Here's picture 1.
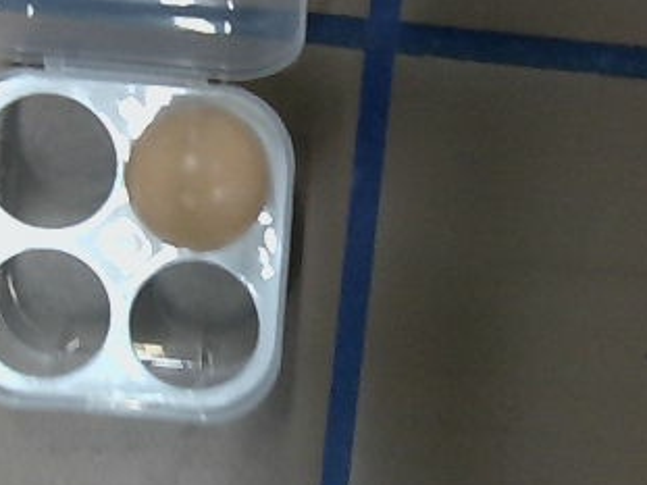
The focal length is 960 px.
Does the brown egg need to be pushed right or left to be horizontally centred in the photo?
right

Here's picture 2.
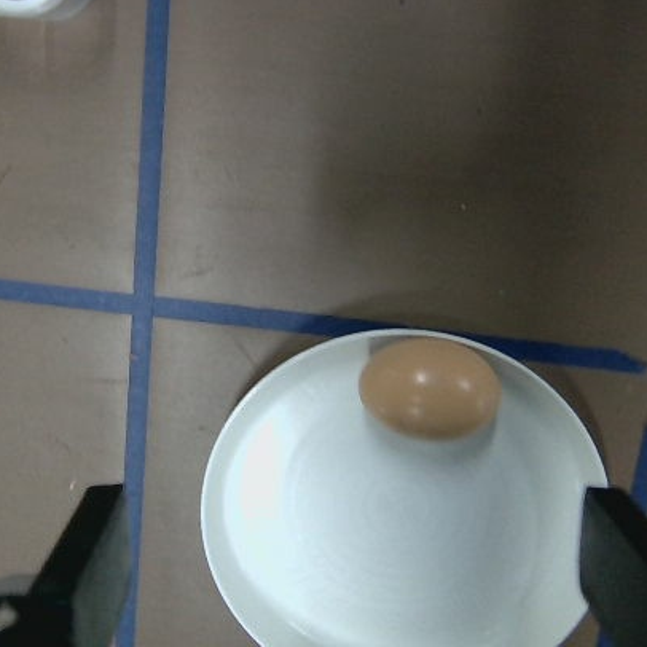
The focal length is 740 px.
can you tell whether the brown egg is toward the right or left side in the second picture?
right

